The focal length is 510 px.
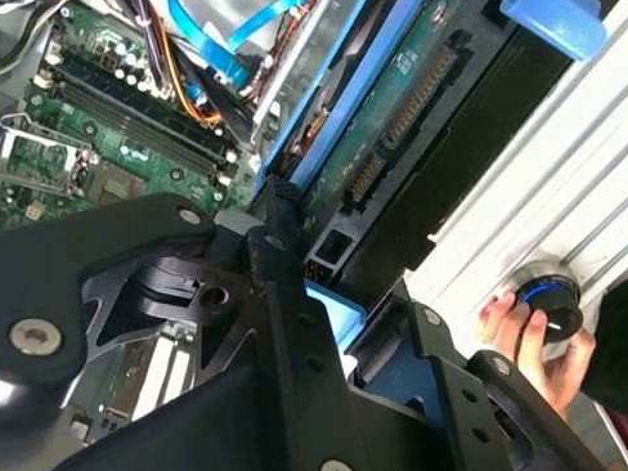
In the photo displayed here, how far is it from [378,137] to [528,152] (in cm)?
36.7

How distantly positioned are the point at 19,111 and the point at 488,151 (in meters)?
0.395

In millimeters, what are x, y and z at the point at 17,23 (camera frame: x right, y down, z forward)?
(-215, -153, 364)

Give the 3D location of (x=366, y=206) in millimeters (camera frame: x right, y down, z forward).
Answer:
(12, -7, 122)

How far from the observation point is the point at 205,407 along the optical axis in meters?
0.072

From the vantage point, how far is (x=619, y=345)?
768mm

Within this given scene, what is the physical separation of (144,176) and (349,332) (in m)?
0.329

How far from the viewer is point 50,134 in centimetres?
39.2

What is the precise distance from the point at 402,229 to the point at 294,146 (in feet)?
0.214

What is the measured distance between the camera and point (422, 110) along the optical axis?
113 mm

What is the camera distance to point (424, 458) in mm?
83

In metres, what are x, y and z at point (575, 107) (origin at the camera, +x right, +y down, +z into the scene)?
(0.210, -0.103, 0.423)

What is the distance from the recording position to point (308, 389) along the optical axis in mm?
74

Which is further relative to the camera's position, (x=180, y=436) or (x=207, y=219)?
(x=207, y=219)

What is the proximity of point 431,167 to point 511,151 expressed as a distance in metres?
0.357

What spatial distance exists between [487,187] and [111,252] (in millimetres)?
417

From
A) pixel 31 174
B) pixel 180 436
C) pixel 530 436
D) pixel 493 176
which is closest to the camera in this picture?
pixel 180 436

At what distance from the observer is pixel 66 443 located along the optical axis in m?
0.063

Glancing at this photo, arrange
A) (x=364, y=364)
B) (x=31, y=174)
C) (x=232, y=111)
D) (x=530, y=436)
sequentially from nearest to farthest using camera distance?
(x=530, y=436), (x=364, y=364), (x=232, y=111), (x=31, y=174)

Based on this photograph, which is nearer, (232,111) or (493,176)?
(232,111)

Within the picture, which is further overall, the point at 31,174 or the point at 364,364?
the point at 31,174

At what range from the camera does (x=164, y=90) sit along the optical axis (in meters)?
0.362

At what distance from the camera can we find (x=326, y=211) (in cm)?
12.7
